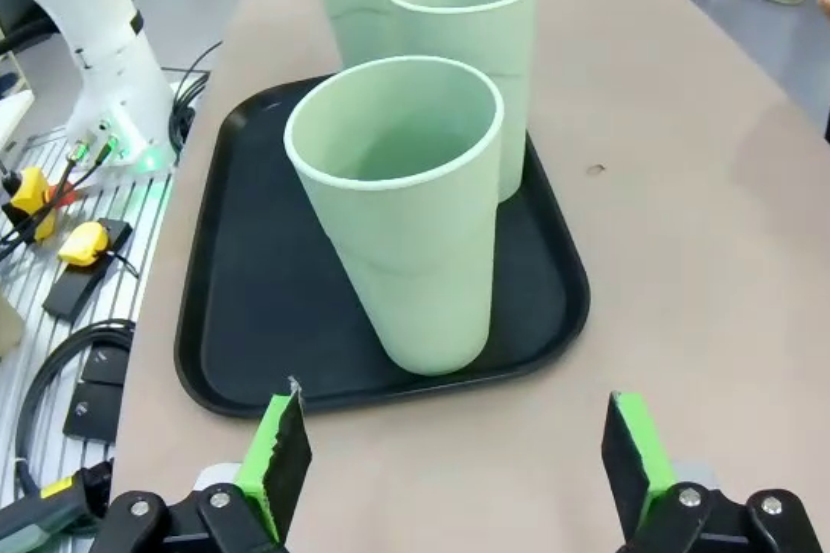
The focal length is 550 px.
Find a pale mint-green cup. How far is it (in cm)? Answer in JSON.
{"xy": [395, 142], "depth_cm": 26.6}
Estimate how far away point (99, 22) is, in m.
0.572
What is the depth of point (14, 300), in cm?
57.9
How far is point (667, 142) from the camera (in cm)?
42.9
